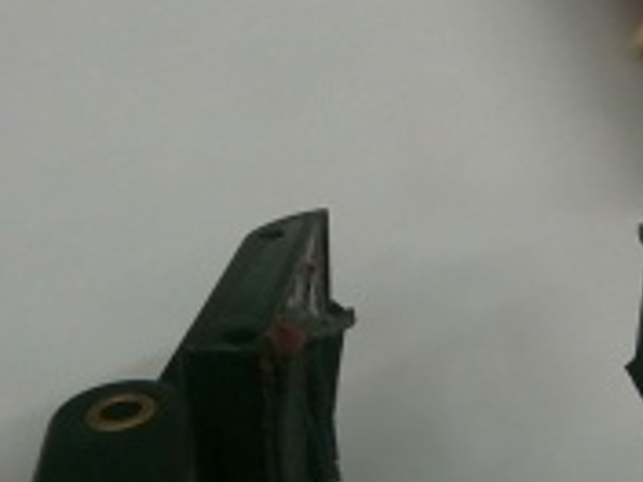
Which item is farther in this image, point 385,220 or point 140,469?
point 385,220

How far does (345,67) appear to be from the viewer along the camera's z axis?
204 mm

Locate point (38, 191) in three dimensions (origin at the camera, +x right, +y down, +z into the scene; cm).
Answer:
(-5.8, -1.0, 17.4)

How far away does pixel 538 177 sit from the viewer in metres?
0.19

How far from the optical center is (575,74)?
0.686 ft

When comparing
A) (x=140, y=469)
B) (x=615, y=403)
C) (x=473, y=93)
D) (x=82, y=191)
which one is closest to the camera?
(x=140, y=469)

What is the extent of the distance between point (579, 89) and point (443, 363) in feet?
0.31

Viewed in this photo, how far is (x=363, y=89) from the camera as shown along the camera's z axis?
7.86 inches

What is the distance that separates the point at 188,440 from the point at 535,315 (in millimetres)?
110

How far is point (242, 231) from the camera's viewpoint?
0.17 metres

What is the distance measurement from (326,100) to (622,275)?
0.270 feet

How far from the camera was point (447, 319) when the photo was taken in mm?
162

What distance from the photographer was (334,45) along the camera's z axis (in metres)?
0.21

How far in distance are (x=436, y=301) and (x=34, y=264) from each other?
8.1 cm

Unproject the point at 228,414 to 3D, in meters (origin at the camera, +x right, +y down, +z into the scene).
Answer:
(-0.008, 0.016, 0.076)

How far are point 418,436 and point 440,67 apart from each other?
103mm

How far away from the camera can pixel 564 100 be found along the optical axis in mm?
203

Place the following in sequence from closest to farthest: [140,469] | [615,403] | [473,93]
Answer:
[140,469] → [615,403] → [473,93]

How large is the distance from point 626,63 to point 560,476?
12.4 centimetres

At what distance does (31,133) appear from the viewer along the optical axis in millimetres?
183

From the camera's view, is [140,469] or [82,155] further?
[82,155]

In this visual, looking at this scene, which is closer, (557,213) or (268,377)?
(268,377)

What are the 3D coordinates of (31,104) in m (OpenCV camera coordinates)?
(-0.065, -0.031, 0.188)
